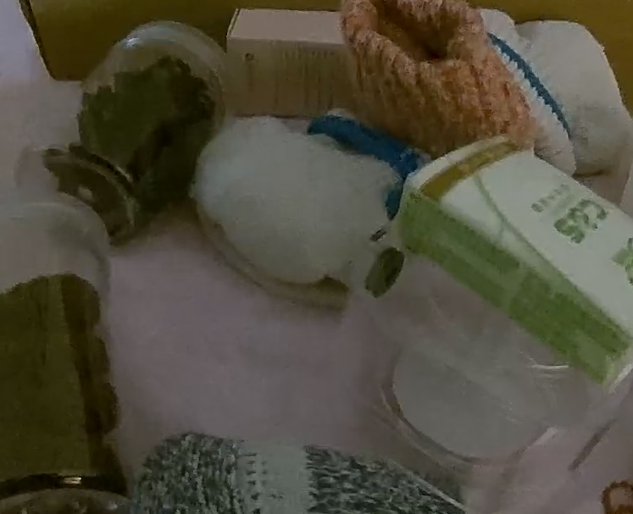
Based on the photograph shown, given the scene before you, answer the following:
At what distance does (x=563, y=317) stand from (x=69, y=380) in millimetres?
109

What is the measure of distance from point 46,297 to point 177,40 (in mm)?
118

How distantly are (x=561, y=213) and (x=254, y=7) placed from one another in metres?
0.166

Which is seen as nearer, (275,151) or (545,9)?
(275,151)

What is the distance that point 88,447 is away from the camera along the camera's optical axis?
0.408 feet

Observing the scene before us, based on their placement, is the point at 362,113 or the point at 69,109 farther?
the point at 69,109

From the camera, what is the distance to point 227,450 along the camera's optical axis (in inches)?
4.30

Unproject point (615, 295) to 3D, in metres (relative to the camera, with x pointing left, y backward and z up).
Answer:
(-0.062, -0.121, -0.006)

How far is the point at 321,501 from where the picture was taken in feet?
0.346

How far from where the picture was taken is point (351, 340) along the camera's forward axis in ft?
0.616

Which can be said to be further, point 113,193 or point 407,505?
point 113,193

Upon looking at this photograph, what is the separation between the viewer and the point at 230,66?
0.238m

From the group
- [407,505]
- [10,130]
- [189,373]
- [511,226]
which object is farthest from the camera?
[10,130]

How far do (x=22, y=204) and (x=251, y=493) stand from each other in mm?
102

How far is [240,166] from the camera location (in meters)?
0.192

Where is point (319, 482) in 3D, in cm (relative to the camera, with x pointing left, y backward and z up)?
(-0.1, -10.8, -4.0)

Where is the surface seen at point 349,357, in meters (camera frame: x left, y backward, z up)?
(-0.010, -0.184, -0.030)

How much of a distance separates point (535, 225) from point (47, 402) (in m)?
0.114

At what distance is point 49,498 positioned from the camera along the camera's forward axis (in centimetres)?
11.7

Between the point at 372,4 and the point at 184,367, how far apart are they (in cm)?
12.7

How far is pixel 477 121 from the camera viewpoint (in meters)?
0.169

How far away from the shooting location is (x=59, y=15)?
0.832 ft

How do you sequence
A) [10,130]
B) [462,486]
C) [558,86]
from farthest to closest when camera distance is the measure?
[10,130] > [558,86] > [462,486]
